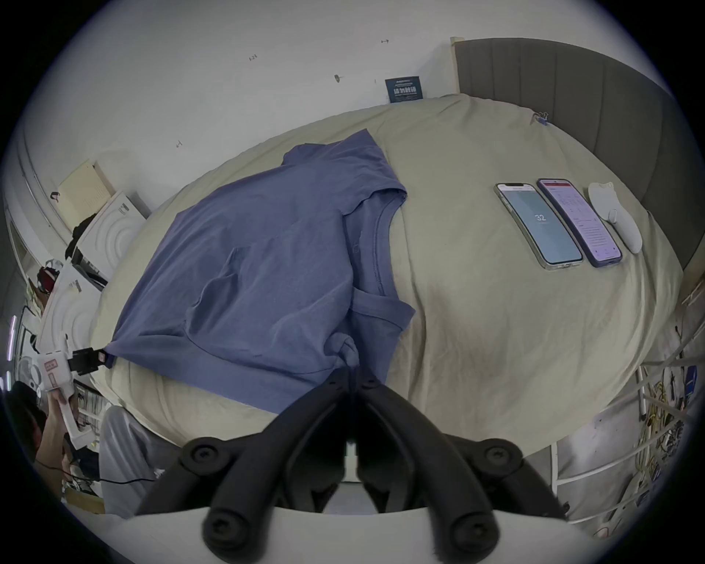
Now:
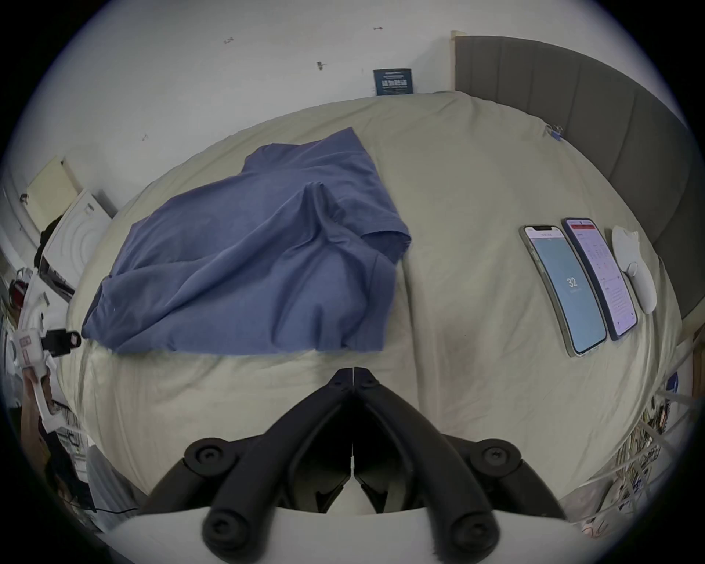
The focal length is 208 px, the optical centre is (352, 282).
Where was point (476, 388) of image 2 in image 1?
[456, 277]
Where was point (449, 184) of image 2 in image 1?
[439, 162]
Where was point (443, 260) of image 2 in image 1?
[430, 205]
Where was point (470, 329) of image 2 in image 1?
[450, 242]
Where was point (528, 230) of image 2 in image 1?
[500, 186]
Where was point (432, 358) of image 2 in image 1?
[421, 258]
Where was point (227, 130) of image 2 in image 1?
[257, 138]
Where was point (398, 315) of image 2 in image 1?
[397, 235]
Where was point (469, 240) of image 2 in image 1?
[451, 193]
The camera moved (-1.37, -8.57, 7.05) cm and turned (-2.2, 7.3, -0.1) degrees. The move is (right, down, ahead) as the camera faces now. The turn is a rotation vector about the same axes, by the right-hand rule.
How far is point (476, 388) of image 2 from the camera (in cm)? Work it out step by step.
Match in image 1: (456, 277)
Lens distortion: too large to triangulate
Estimated depth ≈ 11.8 cm
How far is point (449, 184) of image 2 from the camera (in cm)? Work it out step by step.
Match in image 1: (439, 162)
Lens distortion: too large to triangulate
Estimated depth ≈ 22.3 cm
